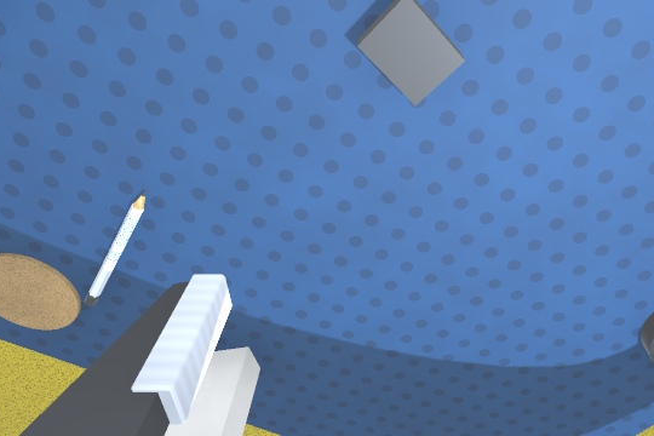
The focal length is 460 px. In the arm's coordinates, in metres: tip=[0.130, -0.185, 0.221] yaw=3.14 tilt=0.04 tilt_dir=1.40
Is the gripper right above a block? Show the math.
Block: pixel (411, 49)
Spot straight below the gripper: (420, 44)
Error right in the picture ≈ -0.005 m
Error up in the picture ≈ -0.003 m
Picture right, in the arm's axes = (cos(yaw), sin(yaw)) = (cos(3.14), sin(3.14)) = (-1.000, 0.002)
Picture up, in the arm's axes = (-sin(yaw), cos(yaw)) = (-0.002, -1.000)
Move = error right × picture right + error up × picture up = -0.005 × (-1.000, 0.002) + (-0.003) × (-0.002, -1.000) = (0.005, 0.003) m
New position = tip + move = (0.130, -0.185) + (0.005, 0.003) = (0.135, -0.182) m
Distance to move = √(0.005² + 0.003²) = 0.006 m
Lined up (within 0.02 m)? 0.006 < 0.02, so yes
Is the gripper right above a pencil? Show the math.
Pencil: pixel (115, 250)
Spot straight below the gripper: (420, 44)
Error right in the picture ≈ -0.235 m
Error up in the picture ≈ -0.156 m
Picture right, in the arm's axes = (cos(yaw), sin(yaw)) = (cos(3.14), sin(3.14)) = (-1.000, 0.002)
Picture up, in the arm's axes = (-sin(yaw), cos(yaw)) = (-0.002, -1.000)
Move = error right × picture right + error up × picture up = -0.235 × (-1.000, 0.002) + (-0.156) × (-0.002, -1.000) = (0.235, 0.156) m
New position = tip + move = (0.130, -0.185) + (0.235, 0.156) = (0.365, -0.029) m
Distance to move = √(0.235² + 0.156²) = 0.282 m
Lined up (within 0.02 m)? 0.282 ≥ 0.02, so no
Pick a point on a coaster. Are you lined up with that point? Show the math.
Coaster: pixel (29, 292)
Spot straight below the gripper: (420, 44)
Error right in the picture ≈ -0.330 m
Error up in the picture ≈ -0.207 m
Picture right, in the arm's axes = (cos(yaw), sin(yaw)) = (cos(3.14), sin(3.14)) = (-1.000, 0.002)
Picture up, in the arm's axes = (-sin(yaw), cos(yaw)) = (-0.002, -1.000)
Move = error right × picture right + error up × picture up = -0.330 × (-1.000, 0.002) + (-0.207) × (-0.002, -1.000) = (0.330, 0.206) m
New position = tip + move = (0.130, -0.185) + (0.330, 0.206) = (0.460, 0.021) m
Distance to move = √(0.330² + 0.206²) = 0.389 m
Lined up (within 0.02 m)? 0.389 ≥ 0.02, so no
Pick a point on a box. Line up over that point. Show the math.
Box: pixel (222, 396)
Spot straight below the gripper: (420, 44)
Error right in the picture ≈ -0.162 m
Error up in the picture ≈ -0.281 m
Picture right, in the arm's axes = (cos(yaw), sin(yaw)) = (cos(3.14), sin(3.14)) = (-1.000, 0.002)
Picture up, in the arm's axes = (-sin(yaw), cos(yaw)) = (-0.002, -1.000)
Move = error right × picture right + error up × picture up = -0.162 × (-1.000, 0.002) + (-0.281) × (-0.002, -1.000) = (0.163, 0.281) m
New position = tip + move = (0.130, -0.185) + (0.163, 0.281) = (0.293, 0.096) m
Distance to move = √(0.163² + 0.281²) = 0.325 m
Lined up before the move (within 0.02 m)? 0.325 ≥ 0.02, so no
